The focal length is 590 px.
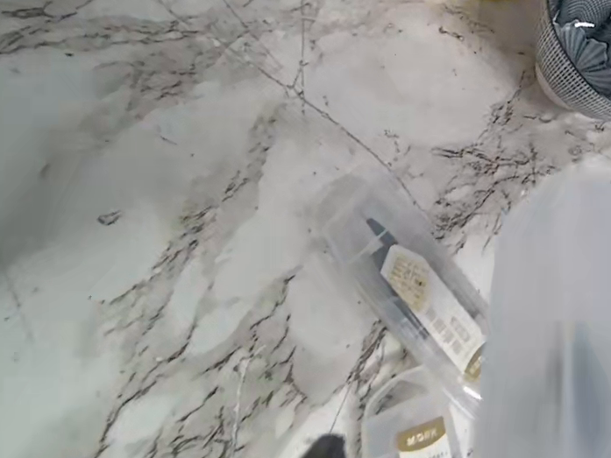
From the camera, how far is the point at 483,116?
354 mm

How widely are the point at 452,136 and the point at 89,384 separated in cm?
20.0

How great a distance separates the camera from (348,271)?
30.0cm

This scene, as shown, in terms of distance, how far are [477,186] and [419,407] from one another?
0.121 meters

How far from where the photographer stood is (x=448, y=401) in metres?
0.294

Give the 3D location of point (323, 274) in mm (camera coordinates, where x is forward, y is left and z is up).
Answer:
(296, -11, -19)

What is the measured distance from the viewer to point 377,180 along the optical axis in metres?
0.318

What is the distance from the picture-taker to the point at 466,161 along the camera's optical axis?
34.0cm

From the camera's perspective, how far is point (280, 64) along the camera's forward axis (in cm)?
31.9

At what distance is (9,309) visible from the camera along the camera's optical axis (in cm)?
25.9

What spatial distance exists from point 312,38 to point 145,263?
13.5 centimetres

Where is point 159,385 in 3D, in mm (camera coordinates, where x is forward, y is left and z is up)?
(265, 47, -52)

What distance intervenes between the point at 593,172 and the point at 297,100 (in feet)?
0.679

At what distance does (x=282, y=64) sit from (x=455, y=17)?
0.417 feet

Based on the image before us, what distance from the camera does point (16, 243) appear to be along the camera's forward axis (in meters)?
0.265

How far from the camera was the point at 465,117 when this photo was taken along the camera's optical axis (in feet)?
1.147

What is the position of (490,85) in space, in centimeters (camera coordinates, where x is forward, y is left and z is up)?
(36.4, -11.7, 8.6)
